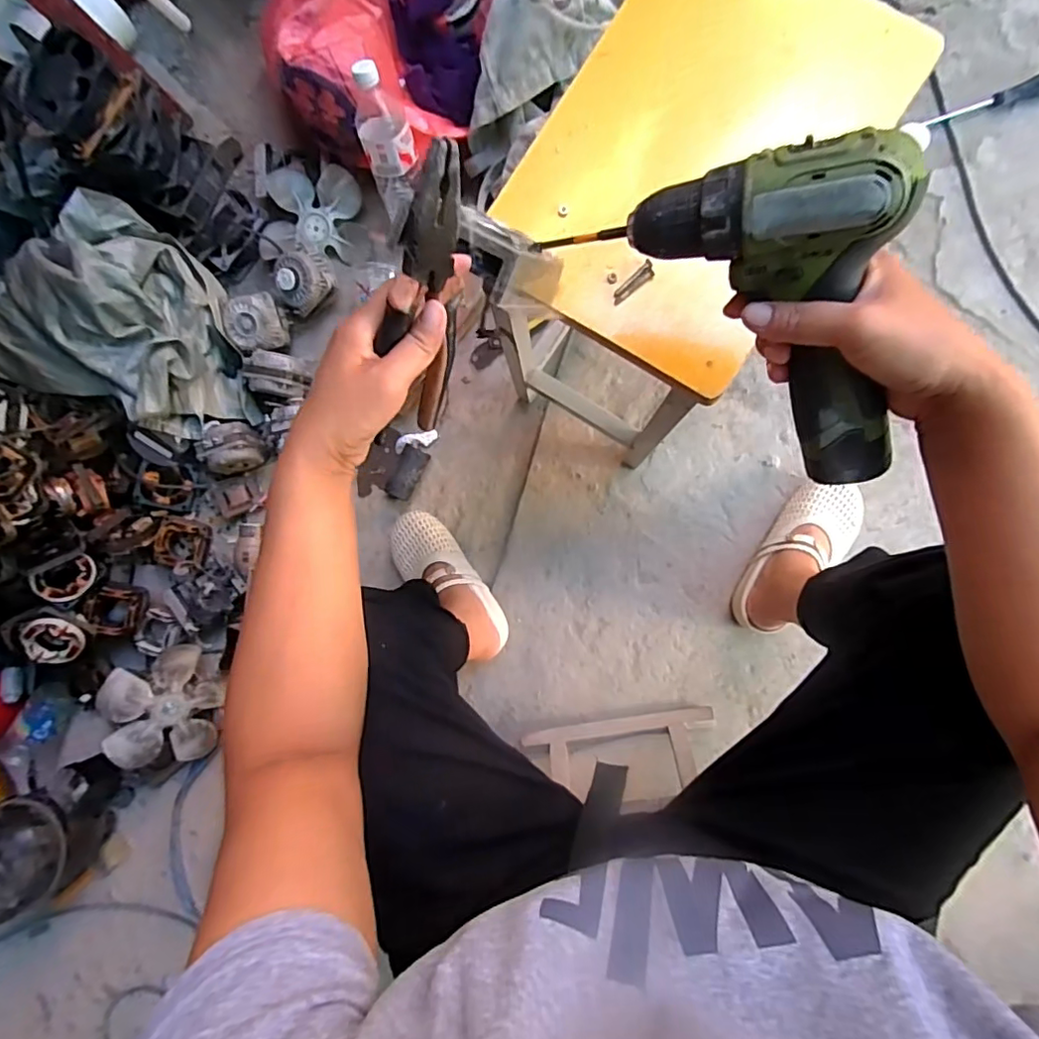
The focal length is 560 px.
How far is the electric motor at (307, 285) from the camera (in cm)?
86.7
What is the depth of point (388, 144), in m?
0.76
